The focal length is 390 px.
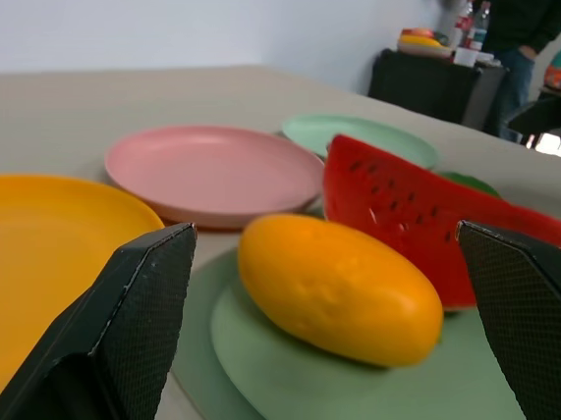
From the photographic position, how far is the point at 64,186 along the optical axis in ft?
0.924

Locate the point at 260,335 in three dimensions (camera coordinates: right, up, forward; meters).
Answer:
(-0.009, -0.061, 0.191)

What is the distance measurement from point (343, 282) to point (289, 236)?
0.112ft

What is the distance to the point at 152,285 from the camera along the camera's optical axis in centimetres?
7.5

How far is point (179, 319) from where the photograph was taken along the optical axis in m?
0.090

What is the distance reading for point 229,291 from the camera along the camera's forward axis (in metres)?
0.215

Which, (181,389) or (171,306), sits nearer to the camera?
(171,306)

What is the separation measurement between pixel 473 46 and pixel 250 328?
1371mm

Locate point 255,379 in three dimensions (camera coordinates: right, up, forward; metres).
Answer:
(-0.011, -0.074, 0.170)

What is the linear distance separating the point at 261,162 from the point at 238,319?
0.227 meters

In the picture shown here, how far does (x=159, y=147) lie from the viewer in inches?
15.70

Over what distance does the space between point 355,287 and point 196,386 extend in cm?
7.9

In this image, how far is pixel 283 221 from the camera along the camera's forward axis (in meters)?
0.192

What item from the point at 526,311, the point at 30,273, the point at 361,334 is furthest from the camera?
the point at 30,273

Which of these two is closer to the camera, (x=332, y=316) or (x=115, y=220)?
(x=332, y=316)

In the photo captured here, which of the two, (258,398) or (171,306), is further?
(258,398)

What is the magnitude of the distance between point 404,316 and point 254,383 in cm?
6.9

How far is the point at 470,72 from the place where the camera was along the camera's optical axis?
1.072 metres

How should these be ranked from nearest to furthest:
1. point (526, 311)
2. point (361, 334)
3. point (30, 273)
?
point (526, 311)
point (361, 334)
point (30, 273)

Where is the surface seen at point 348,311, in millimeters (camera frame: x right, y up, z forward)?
(28, -41, 157)

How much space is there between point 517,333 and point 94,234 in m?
0.243

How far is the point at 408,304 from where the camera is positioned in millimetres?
157

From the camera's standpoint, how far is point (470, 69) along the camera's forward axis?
107.2cm
